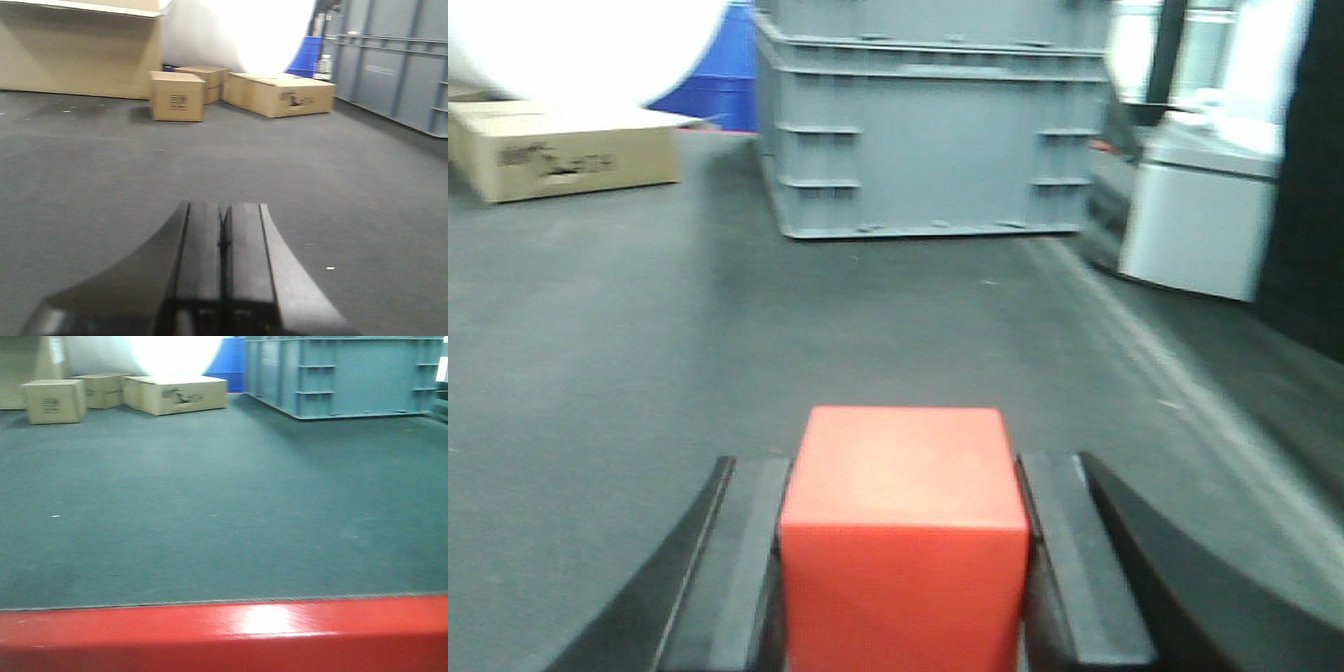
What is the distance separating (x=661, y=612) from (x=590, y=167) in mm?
1081

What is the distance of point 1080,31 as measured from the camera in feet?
2.66

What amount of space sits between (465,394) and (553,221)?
43.8 cm

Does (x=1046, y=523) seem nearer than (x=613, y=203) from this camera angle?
Yes

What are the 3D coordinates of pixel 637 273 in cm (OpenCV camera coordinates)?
(-29.4, -4.6, 78.6)

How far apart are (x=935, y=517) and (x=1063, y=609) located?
2.0 cm

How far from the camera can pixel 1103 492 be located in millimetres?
96

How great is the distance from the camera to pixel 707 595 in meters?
0.08

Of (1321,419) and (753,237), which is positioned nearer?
(1321,419)

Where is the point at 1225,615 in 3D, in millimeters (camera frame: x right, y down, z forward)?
(32, 29, 68)

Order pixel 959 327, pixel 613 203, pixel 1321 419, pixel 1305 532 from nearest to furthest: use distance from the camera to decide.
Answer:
pixel 1305 532 → pixel 1321 419 → pixel 959 327 → pixel 613 203

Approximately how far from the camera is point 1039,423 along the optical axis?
56.8 centimetres

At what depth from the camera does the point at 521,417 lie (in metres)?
0.54

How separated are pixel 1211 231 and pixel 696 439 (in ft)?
1.86

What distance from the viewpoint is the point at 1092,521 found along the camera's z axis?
9.2 cm

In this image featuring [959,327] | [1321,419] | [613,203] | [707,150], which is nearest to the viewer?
[1321,419]

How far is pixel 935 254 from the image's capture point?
2.957 feet

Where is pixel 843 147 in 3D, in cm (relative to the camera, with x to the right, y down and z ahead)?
(-6.1, -19.3, 80.9)

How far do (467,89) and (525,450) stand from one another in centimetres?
92.1

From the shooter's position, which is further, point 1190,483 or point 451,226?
point 451,226

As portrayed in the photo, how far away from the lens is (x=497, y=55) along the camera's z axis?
1.08m

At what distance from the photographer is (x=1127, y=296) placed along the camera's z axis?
806 mm

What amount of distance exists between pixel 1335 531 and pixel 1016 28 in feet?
1.95
